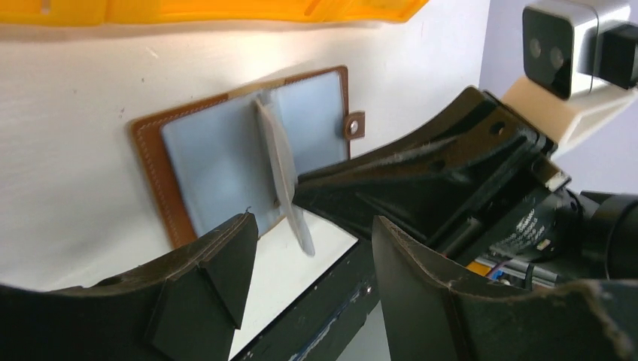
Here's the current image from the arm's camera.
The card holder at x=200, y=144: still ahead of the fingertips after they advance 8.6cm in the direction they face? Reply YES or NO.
NO.
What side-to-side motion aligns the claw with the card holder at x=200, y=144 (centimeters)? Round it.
6 left
